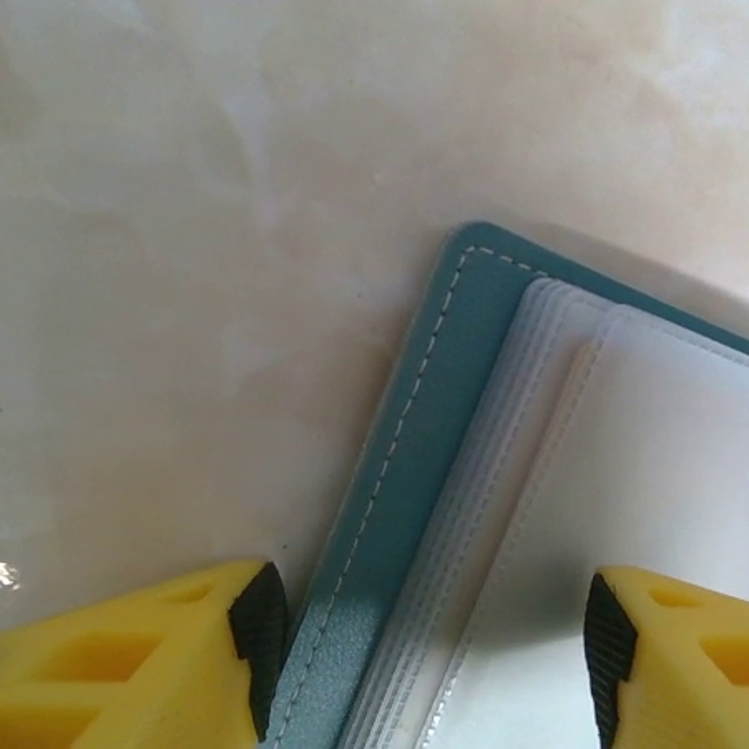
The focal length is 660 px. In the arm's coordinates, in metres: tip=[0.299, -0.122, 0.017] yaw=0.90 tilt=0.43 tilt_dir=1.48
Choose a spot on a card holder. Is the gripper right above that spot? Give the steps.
Card holder: pixel (407, 450)
Where the gripper would land: (425, 582)
Gap right in the picture ≈ -0.003 m
Gap up in the picture ≈ 0.021 m
Picture right, in the arm's axes = (cos(yaw), sin(yaw)) = (cos(0.90), sin(0.90)) = (0.622, 0.783)
Picture up, in the arm's axes = (-sin(yaw), cos(yaw)) = (-0.783, 0.622)
Move = gap right * picture right + gap up * picture up = -0.003 * (0.622, 0.783) + 0.021 * (-0.783, 0.622) = (-0.018, 0.011) m
Target = tip + move = (0.299, -0.122) + (-0.018, 0.011) = (0.281, -0.111) m
Distance to move = sqrt((-0.018)^2 + 0.011^2) = 0.021 m
Lined up (within 0.02 m)? 0.021 >= 0.02, so no
